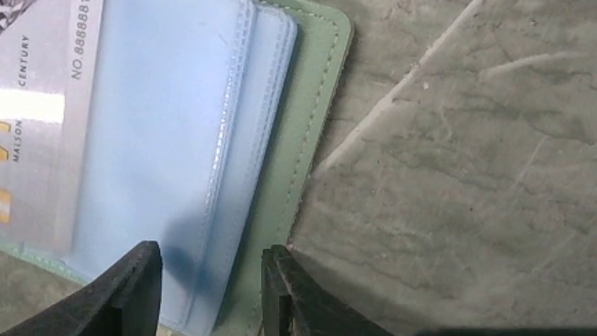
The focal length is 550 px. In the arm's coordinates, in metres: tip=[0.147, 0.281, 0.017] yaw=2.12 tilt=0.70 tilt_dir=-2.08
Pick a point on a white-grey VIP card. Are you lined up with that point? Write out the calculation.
White-grey VIP card: pixel (7, 90)
Going straight down, the gripper lands at: (220, 250)
Error right in the image ≈ -0.065 m
Error up in the image ≈ 0.041 m
Image right, in the arm's axes = (cos(yaw), sin(yaw)) = (cos(2.12), sin(2.12)) = (-0.522, 0.853)
Image up, in the arm's axes = (-sin(yaw), cos(yaw)) = (-0.853, -0.522)
Move = error right * image right + error up * image up = -0.065 * (-0.522, 0.853) + 0.041 * (-0.853, -0.522) = (-0.001, -0.077) m
Goal = tip + move = (0.147, 0.281) + (-0.001, -0.077) = (0.146, 0.204) m
Length of the move = sqrt((-0.001)^2 + (-0.077)^2) = 0.077 m
Lined up (within 0.02 m)? 0.077 >= 0.02, so no
